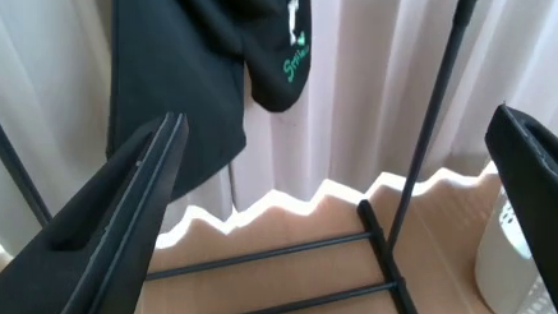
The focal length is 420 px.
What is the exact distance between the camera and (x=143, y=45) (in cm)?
42.0

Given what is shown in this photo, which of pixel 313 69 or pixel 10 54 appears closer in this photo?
pixel 10 54

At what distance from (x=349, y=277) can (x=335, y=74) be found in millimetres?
560

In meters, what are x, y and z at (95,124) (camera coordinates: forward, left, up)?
(0.973, 0.416, 0.075)

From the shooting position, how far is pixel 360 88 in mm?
1057

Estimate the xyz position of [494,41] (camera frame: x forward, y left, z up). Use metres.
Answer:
(1.026, -0.552, 0.296)

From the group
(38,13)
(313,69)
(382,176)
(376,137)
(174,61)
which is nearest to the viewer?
(174,61)

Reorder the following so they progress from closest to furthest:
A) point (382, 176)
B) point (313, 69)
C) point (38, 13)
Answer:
point (38, 13)
point (313, 69)
point (382, 176)

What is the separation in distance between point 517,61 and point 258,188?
0.80 metres

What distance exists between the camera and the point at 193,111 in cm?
54.3

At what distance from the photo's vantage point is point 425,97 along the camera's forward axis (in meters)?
1.13

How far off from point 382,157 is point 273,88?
2.157 feet

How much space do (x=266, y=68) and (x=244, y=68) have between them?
0.04 m

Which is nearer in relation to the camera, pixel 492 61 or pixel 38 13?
pixel 38 13

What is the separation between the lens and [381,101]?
1.05 m

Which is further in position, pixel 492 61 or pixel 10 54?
pixel 492 61

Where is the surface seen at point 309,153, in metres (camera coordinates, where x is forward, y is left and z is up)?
(1.164, -0.086, 0.010)

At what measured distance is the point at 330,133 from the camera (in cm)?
120.5

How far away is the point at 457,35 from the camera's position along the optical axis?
65.6 centimetres

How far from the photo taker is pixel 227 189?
1.17m

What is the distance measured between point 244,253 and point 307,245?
7.16 inches

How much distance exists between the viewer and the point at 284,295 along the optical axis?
1136 millimetres

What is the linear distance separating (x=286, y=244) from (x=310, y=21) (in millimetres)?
696
